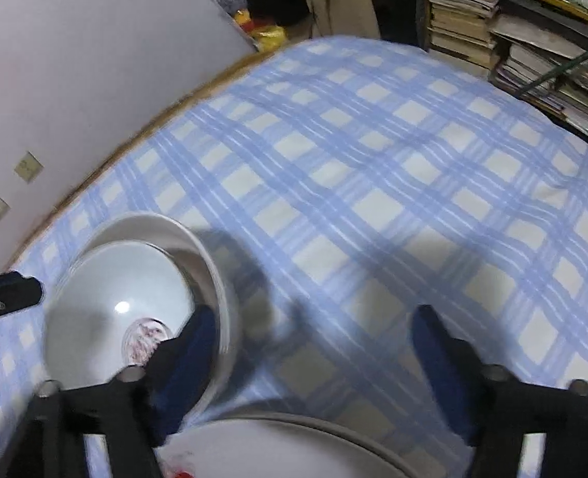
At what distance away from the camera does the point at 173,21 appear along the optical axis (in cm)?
80.8

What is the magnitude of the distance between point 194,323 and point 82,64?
41.08 inches

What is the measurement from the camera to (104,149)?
95.6 centimetres

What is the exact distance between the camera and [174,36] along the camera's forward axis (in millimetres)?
847

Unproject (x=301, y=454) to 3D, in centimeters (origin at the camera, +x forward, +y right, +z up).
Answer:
(13.8, 0.2, -11.1)

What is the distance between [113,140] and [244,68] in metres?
0.79

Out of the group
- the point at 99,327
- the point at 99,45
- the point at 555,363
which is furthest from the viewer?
the point at 99,45

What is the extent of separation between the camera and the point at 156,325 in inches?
7.43

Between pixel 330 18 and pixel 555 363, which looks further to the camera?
pixel 330 18

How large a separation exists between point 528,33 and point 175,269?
933mm

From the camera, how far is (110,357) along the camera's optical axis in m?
0.18

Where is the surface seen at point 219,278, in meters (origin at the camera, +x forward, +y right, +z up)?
(0.159, -0.038, -0.020)

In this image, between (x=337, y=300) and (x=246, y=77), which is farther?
(x=246, y=77)

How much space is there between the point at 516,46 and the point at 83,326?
1.00 metres

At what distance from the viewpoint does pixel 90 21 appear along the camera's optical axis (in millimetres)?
640

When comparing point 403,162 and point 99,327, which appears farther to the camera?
point 403,162

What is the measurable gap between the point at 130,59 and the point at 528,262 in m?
1.11

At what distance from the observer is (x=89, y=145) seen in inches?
35.70

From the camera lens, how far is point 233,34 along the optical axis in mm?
968

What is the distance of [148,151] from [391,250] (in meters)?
0.30

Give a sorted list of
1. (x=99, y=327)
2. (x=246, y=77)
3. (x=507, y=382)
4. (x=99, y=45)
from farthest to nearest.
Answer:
1. (x=99, y=45)
2. (x=246, y=77)
3. (x=99, y=327)
4. (x=507, y=382)

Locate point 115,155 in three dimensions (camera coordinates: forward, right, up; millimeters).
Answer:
(996, -650, 293)

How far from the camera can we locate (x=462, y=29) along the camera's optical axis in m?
0.64
